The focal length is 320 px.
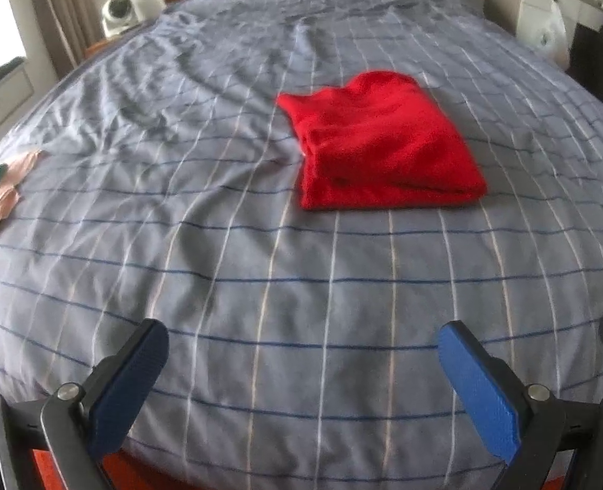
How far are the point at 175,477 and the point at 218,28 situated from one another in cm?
107.2

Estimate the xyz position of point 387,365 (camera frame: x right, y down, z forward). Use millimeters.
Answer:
(60, 85, 211)

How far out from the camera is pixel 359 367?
8.36 inches

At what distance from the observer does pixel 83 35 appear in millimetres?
1509

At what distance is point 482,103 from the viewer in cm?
41.8

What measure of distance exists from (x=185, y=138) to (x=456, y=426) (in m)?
0.44

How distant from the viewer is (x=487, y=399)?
0.07 meters

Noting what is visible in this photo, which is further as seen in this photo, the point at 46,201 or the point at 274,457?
the point at 46,201

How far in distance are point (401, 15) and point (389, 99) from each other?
721mm

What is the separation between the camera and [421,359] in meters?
0.21

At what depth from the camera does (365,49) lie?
1.903 ft

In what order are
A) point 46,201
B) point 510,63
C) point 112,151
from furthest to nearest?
1. point 510,63
2. point 112,151
3. point 46,201

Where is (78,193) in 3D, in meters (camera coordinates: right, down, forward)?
(-0.293, -0.064, 0.348)

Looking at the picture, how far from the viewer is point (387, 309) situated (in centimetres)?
23.2

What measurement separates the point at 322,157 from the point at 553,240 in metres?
0.24

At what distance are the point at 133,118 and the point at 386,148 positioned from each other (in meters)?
0.42

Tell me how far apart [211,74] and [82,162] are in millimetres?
291

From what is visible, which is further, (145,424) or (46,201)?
(46,201)

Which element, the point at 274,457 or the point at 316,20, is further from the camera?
the point at 316,20

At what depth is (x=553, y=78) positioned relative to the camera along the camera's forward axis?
479mm

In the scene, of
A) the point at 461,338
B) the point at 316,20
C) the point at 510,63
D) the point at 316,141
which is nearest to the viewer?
the point at 461,338

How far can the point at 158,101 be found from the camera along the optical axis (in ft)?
1.60

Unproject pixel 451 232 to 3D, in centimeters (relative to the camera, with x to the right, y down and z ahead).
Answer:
(13.4, -1.0, 26.5)
